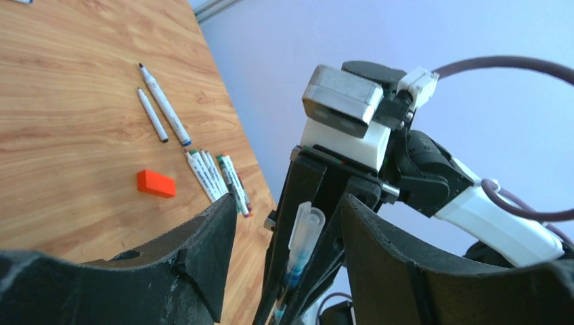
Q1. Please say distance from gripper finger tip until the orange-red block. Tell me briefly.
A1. My estimate: 27.0 cm.

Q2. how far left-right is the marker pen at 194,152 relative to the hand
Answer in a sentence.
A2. That's 15.9 cm left.

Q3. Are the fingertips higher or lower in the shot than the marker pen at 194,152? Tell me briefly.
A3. In the shot, the fingertips appear lower than the marker pen at 194,152.

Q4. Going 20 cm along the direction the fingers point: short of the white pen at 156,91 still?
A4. Yes

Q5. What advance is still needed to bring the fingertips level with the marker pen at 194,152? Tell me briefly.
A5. Roughly 23.6 cm.

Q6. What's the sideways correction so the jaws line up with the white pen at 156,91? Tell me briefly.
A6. Roughly 20.4 cm left.

